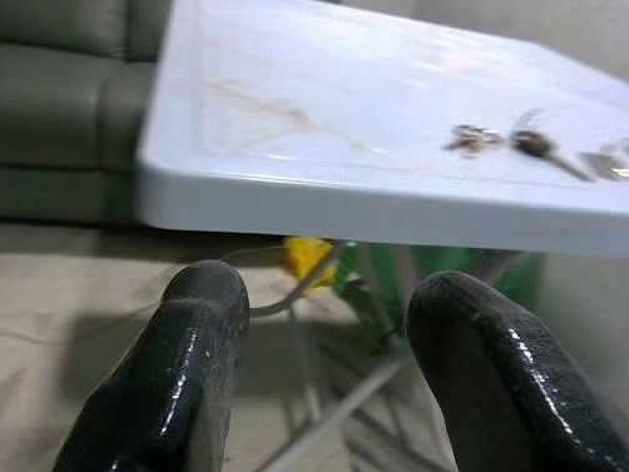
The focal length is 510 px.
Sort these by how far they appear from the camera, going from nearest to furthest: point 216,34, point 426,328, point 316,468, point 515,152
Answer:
point 426,328, point 515,152, point 216,34, point 316,468

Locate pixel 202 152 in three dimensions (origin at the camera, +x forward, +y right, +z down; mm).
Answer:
(300, -66, -49)

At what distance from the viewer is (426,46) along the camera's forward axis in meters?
0.74

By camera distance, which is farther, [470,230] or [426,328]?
[470,230]

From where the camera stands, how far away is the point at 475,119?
476 mm

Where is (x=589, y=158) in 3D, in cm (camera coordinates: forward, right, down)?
(44.8, 23.7, -6.7)

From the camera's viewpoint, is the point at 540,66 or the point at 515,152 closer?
the point at 515,152

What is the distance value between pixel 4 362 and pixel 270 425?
1.757 feet

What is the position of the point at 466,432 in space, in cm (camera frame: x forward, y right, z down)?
(8.0, 2.4, 3.1)

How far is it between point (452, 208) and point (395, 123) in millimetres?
118

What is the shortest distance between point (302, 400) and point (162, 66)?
0.81 metres

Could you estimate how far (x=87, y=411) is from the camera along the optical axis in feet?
0.20

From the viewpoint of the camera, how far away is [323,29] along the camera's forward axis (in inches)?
27.84

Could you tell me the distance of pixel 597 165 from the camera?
0.44 meters

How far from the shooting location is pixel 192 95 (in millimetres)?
373

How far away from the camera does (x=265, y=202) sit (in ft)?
1.01

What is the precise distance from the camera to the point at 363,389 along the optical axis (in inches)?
31.49

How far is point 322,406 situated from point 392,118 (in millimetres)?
766

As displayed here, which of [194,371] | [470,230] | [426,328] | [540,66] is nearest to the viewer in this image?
[194,371]

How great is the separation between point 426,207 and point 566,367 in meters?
0.27

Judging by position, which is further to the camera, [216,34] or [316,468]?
[316,468]

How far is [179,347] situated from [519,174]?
14.55 inches

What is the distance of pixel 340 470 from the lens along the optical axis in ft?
3.08
